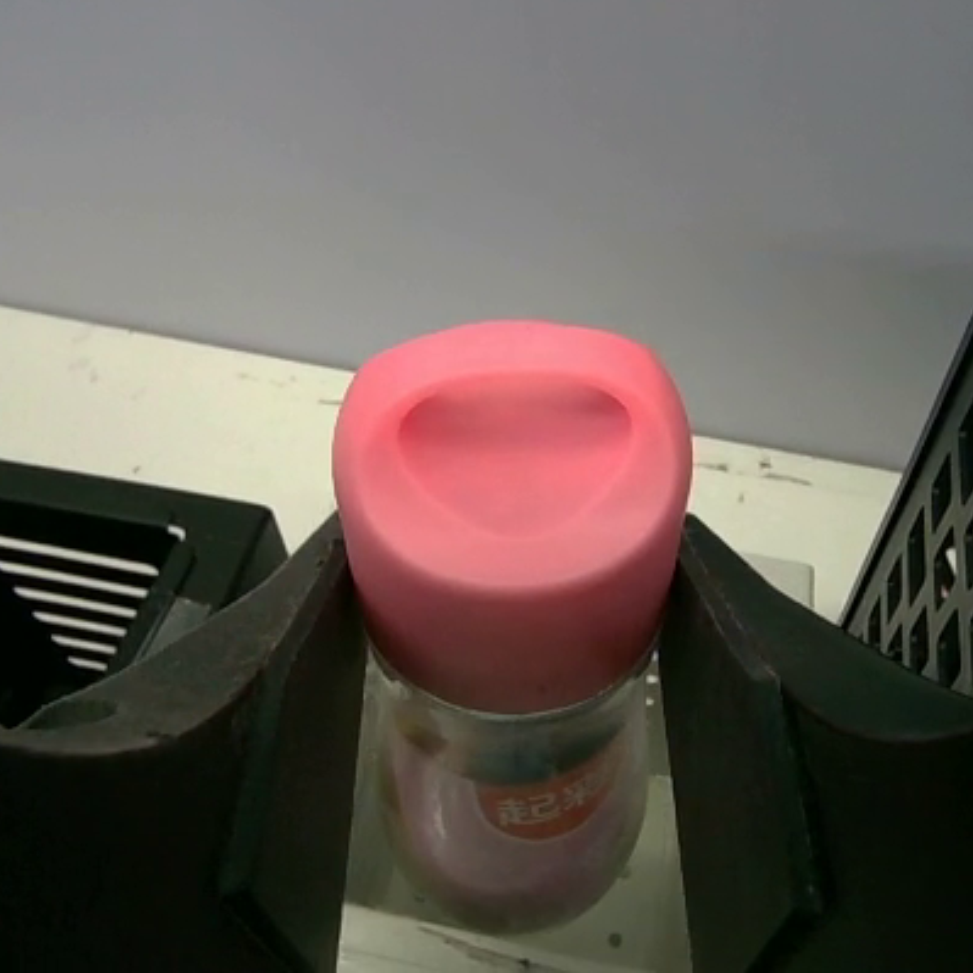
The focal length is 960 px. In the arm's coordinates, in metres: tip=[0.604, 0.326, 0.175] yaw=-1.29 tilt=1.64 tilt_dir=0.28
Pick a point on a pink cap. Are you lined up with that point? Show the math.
Pink cap: at (506, 510)
Spot straight below the gripper: (508, 545)
Error right in the image ≈ 0.001 m
Error up in the image ≈ -0.024 m, ignoring height (the point only appears above the landing spot because of the viewpoint)
Image right, in the arm's axes = (cos(yaw), sin(yaw)) = (cos(-1.29), sin(-1.29)) = (0.277, -0.961)
Image up, in the arm's axes = (-sin(yaw), cos(yaw)) = (0.961, 0.277)
Move = error right × image right + error up × image up = 0.001 × (0.277, -0.961) + (-0.024) × (0.961, 0.277) = (-0.023, -0.008) m
Target = tip + move = (0.604, 0.326) + (-0.023, -0.008) = (0.581, 0.318) m
Length of the move = √((-0.023)² + (-0.008)²) = 0.024 m
Lined up (within 0.02 m)? 0.024 ≥ 0.02, so no
